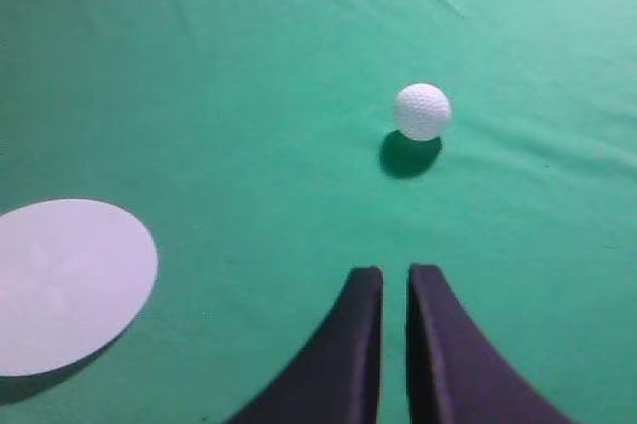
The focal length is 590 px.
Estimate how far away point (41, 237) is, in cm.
36.2
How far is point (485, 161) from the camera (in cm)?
40.5
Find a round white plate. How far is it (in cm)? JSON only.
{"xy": [79, 259], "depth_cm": 35.4}
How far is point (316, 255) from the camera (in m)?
0.36
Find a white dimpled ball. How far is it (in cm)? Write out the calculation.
Location: (423, 108)
Edges: (423, 83), (423, 140)
Apparent span = 140 - 83 = 57 px
Actual span: about 3.8 cm
Distance = focal length * actual span / apparent span = 590 * 3.8 / 57 = 39.3 cm
